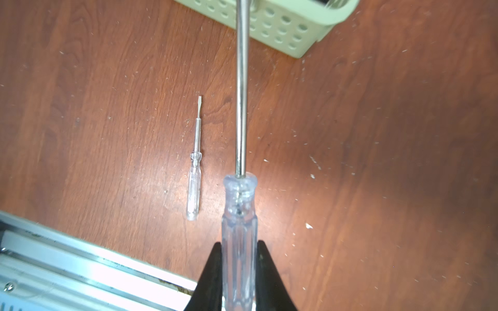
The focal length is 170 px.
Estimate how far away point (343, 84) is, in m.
0.195
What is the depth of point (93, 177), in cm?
20.5
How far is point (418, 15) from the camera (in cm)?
19.0
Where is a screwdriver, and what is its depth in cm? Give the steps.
Pixel: (196, 156)
Edge pixels: (192, 220), (200, 96)
Apparent span = √((200 − 192)² + (220 − 96)²) = 124 px
True span ≈ 13.1 cm
Depth = focal length × true span ÷ apparent span = 170 × 13.1 ÷ 124 = 18.0 cm
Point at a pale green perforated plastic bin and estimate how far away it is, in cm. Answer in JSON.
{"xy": [289, 24], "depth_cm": 13.7}
